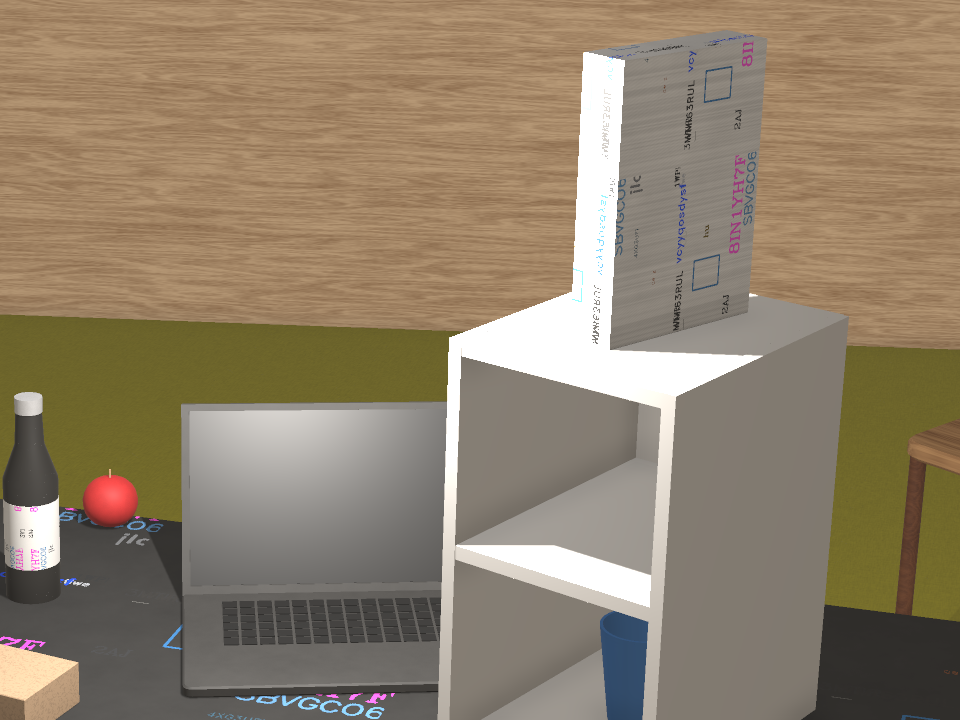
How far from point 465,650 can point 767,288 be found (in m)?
3.72

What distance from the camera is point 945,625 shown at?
8.686 ft

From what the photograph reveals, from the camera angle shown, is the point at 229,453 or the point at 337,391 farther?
the point at 337,391

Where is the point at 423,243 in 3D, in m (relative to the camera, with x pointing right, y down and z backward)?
(-0.140, -0.288, -5.909)

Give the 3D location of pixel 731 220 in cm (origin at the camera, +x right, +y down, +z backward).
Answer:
(23.8, -13.2, -225.7)

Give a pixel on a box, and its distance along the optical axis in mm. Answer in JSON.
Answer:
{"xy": [666, 186], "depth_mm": 2180}

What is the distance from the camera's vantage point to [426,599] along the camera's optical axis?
263.6 centimetres

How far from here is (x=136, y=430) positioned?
5218 millimetres

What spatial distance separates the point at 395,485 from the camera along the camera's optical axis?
2.68 m

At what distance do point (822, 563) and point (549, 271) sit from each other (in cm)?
357.6

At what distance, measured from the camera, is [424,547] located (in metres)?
2.67

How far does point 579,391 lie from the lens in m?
2.38

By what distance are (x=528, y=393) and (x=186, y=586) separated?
540 mm

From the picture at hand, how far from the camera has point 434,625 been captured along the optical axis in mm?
2574

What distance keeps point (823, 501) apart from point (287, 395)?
10.558 ft

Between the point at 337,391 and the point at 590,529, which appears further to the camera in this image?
the point at 337,391

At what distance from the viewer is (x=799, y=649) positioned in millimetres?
2378

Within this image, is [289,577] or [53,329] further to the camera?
[53,329]
